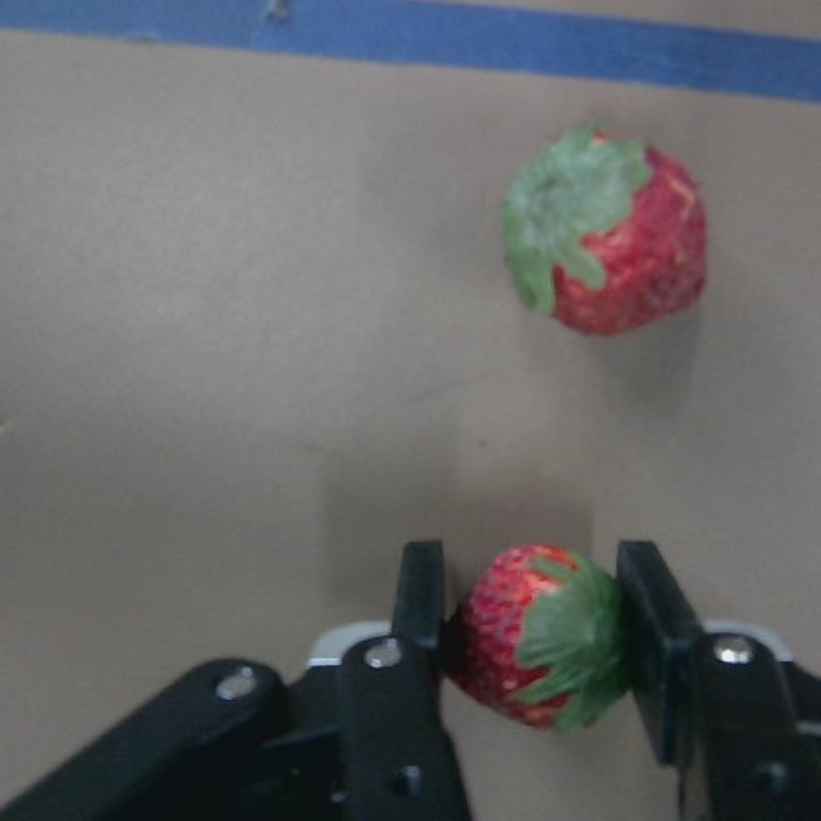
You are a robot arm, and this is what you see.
The strawberry at (605,222) is roughly 2.9 centimeters across.
The range from the camera to the strawberry at (605,222) is 11.3 centimeters.
